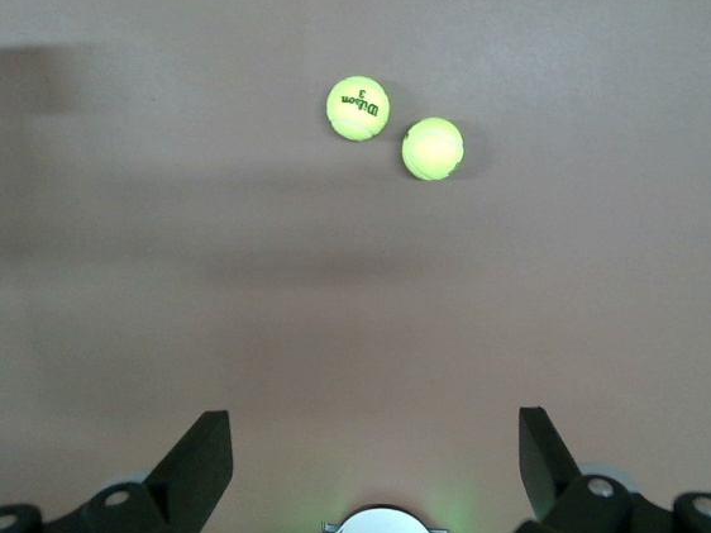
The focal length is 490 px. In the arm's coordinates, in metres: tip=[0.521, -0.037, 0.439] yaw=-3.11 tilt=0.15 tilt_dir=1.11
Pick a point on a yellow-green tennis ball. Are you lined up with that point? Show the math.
Yellow-green tennis ball: pixel (358, 109)
Spot straight below the gripper: (421, 198)
Offset right in the picture ~ -0.063 m
Offset up in the picture ~ 0.105 m
Picture right, in the arm's axes = (cos(yaw), sin(yaw)) = (cos(-3.11), sin(-3.11)) = (-1.000, -0.032)
Picture up, in the arm's axes = (-sin(yaw), cos(yaw)) = (0.032, -1.000)
Move = offset right * picture right + offset up * picture up = -0.063 * (-1.000, -0.032) + 0.105 * (0.032, -1.000) = (0.066, -0.103) m
Goal = tip + move = (0.521, -0.037) + (0.066, -0.103) = (0.587, -0.140) m
Distance to move = sqrt(0.066**2 + (-0.103)**2) = 0.122 m
Lined up (within 0.02 m)? 0.122 >= 0.02, so no
